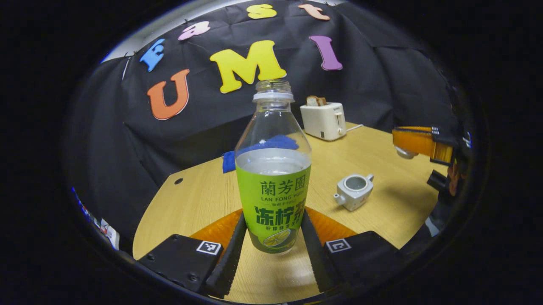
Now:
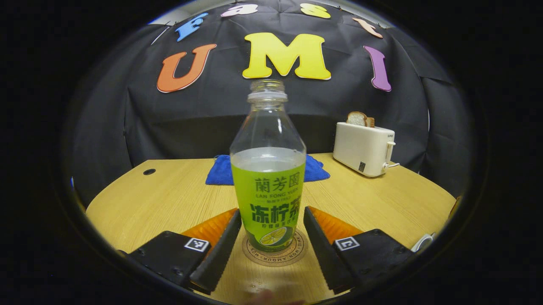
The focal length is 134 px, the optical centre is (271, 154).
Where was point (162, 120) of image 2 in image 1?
[171, 140]
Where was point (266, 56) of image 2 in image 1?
[232, 71]
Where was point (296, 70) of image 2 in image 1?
[258, 76]
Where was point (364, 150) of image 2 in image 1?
[320, 123]
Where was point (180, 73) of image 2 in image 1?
[170, 101]
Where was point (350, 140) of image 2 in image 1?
[310, 117]
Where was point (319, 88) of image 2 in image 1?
hidden
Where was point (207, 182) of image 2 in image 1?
[224, 171]
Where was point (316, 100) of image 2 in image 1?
hidden
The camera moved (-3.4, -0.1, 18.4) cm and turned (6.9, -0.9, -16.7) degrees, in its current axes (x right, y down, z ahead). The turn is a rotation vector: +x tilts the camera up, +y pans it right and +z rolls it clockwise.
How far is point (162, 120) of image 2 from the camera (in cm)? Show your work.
In image 1: (171, 140)
Lens distortion: too large to triangulate
Depth by eye ≈ 39.3 cm
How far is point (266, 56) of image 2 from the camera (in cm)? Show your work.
In image 1: (232, 71)
Lens distortion: too large to triangulate
Depth by eye ≈ 36.5 cm
